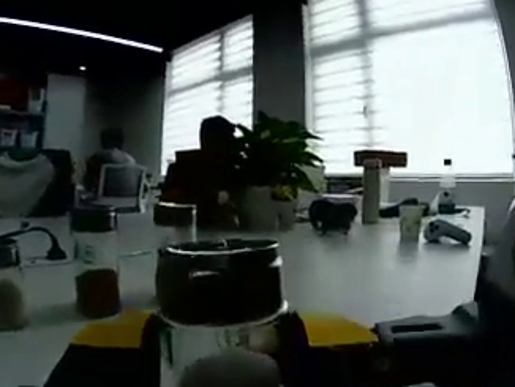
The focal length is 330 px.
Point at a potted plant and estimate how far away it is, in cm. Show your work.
Location: (274, 147)
Edges: (240, 172), (307, 170)
Size in the image = √((307 - 240)² + (172 - 170)²) = 67 px
Physical size ≈ 21.8 cm
Depth = focal length · physical size / size in the image = 330 · 21.8 / 67 = 107.4 cm
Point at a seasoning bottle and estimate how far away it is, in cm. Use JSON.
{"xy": [95, 225], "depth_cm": 32.7}
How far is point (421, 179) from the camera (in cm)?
203.8
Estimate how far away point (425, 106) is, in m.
2.06
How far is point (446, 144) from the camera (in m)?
1.94
